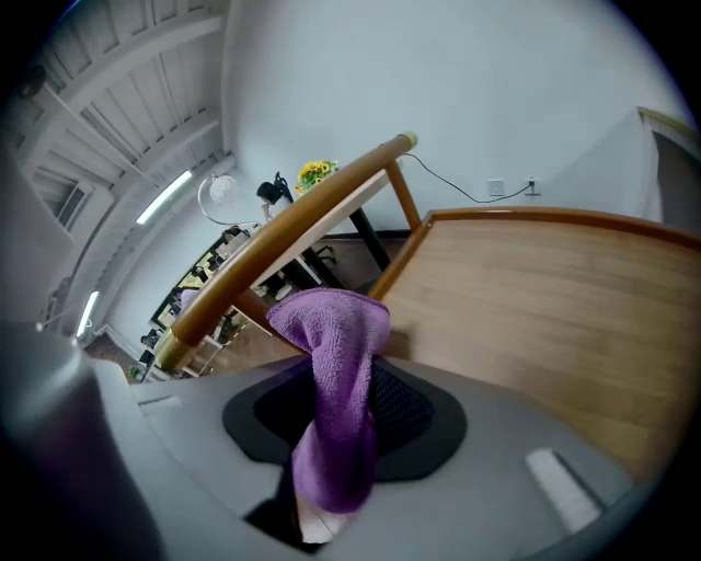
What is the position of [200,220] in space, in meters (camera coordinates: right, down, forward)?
(-3.416, -1.267, 2.888)

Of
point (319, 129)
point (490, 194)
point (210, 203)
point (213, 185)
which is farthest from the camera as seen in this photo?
point (210, 203)

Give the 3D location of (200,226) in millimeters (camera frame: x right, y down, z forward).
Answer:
(-3435, -1148, 2926)

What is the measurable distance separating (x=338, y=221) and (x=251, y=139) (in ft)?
8.566

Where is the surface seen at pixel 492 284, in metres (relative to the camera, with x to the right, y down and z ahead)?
(0.132, 0.008, 0.125)

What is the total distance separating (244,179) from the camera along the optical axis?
9.893 feet

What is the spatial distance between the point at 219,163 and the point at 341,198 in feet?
13.399

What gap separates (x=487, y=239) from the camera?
15.5 cm

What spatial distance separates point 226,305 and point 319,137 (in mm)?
1571

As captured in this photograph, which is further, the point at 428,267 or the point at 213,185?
the point at 213,185

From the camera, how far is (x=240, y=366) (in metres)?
1.457

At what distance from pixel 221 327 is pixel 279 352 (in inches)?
68.35

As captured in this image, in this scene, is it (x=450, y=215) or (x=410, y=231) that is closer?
(x=450, y=215)

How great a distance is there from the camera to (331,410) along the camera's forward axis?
0.075 m

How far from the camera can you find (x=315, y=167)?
619 millimetres

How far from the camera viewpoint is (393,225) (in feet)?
4.705

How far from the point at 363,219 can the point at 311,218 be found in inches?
26.24

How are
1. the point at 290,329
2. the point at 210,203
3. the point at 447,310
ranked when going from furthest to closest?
the point at 210,203
the point at 447,310
the point at 290,329

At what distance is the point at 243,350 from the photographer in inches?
64.19

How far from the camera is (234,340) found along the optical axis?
6.265ft

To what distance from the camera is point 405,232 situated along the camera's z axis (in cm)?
140.5

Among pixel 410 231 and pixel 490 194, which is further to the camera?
pixel 410 231
